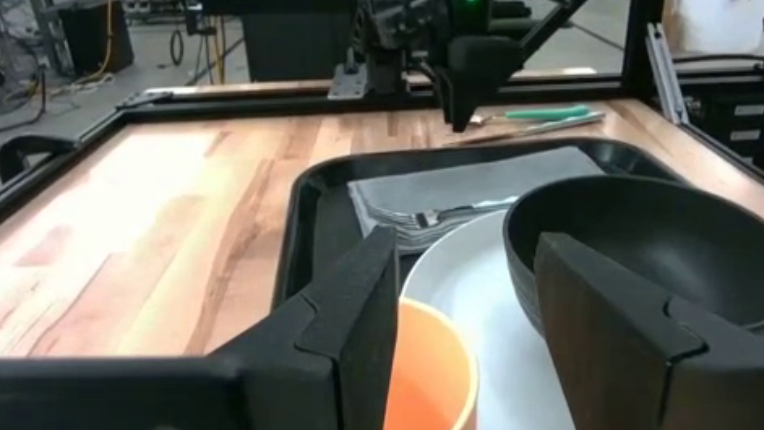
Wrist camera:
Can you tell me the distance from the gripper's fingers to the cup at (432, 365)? around 127 millimetres
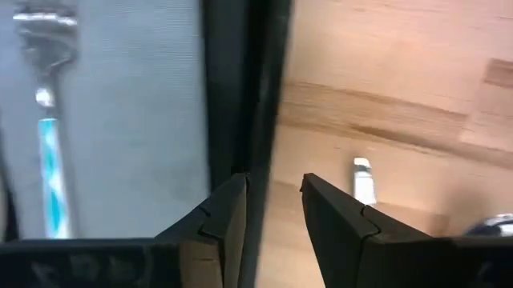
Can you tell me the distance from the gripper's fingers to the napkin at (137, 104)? around 90 millimetres
